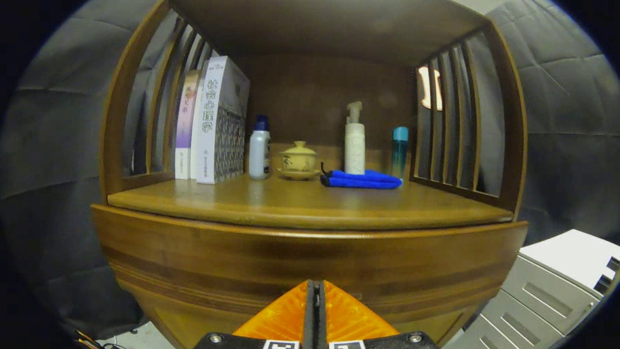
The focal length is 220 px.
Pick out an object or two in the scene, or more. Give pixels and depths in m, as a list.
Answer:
- cluttered tabletop (311, 206): 0.236 m

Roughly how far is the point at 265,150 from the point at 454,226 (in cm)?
34.5

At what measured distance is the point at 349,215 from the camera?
0.21 metres

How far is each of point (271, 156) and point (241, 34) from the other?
0.35m

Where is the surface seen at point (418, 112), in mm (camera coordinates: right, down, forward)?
(284, -193, 516)

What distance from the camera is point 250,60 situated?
19.93 inches

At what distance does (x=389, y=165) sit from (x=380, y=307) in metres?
0.44

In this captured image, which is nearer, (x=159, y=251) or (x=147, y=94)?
(x=159, y=251)

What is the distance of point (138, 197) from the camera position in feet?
0.69

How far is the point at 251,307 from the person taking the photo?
0.597ft

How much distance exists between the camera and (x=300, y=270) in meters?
0.18

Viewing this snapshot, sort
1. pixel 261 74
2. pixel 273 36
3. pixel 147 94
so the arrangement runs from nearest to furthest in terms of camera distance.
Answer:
1. pixel 273 36
2. pixel 261 74
3. pixel 147 94

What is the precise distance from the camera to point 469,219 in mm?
203

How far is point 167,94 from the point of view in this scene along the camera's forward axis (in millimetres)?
305

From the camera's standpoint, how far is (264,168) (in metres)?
0.42

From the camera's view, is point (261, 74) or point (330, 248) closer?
point (330, 248)

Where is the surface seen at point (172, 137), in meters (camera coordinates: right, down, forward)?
(-0.249, -0.081, 0.344)

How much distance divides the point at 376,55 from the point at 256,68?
0.31 m
